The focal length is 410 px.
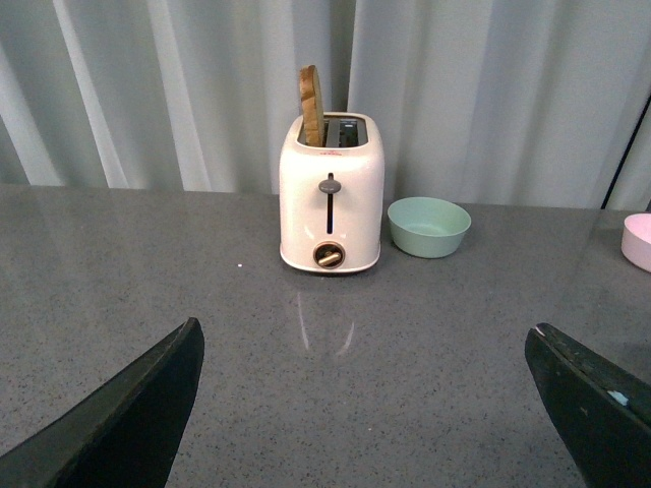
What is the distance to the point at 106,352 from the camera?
422 mm

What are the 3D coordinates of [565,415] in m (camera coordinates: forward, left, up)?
(0.086, -0.051, -0.035)

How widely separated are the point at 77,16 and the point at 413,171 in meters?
0.585

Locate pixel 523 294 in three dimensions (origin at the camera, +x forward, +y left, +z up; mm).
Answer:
(513, -252, -57)

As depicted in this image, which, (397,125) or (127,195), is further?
(127,195)

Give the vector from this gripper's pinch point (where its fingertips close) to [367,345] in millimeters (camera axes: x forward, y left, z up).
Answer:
(332, -37, -81)

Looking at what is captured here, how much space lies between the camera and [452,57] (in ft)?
2.002

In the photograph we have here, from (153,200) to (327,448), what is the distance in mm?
586

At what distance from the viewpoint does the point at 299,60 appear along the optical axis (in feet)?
2.014

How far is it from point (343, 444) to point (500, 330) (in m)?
0.230

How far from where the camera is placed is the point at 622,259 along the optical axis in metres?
0.588

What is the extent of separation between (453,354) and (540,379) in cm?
34.9

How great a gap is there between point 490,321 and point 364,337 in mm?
151

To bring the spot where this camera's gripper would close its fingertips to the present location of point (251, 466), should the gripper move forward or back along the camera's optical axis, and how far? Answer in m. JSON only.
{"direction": "forward", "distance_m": 0.218}

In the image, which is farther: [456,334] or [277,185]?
[277,185]

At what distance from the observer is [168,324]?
0.459 meters

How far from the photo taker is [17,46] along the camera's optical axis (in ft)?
2.137

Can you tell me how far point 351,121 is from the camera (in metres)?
0.612

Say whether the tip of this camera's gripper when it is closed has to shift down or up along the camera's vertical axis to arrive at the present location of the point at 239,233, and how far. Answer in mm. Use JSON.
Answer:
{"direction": "up", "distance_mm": 47}

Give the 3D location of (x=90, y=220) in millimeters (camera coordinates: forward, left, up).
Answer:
(683, 399, 50)

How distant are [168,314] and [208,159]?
1.130 feet

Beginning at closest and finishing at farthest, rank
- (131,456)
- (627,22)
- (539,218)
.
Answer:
1. (131,456)
2. (627,22)
3. (539,218)

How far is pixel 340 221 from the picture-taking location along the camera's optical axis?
0.478 meters

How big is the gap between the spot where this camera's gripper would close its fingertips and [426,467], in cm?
27.5

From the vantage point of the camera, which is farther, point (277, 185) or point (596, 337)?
point (277, 185)

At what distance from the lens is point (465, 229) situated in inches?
22.23

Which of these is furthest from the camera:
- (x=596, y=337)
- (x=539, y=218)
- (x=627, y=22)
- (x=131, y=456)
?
(x=539, y=218)
